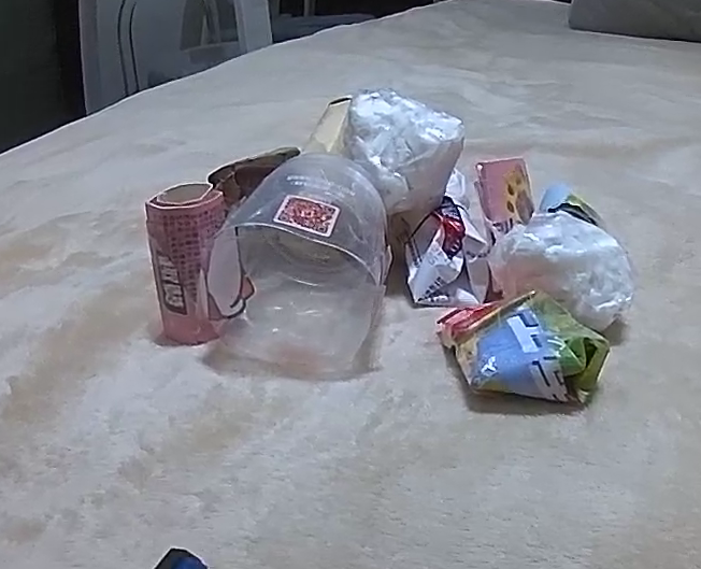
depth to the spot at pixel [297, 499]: 8.0 in
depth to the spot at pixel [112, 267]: 13.7 in
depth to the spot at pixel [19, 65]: 56.3 in
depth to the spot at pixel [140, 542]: 7.9 in
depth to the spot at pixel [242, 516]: 7.9 in
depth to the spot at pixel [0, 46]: 54.0 in
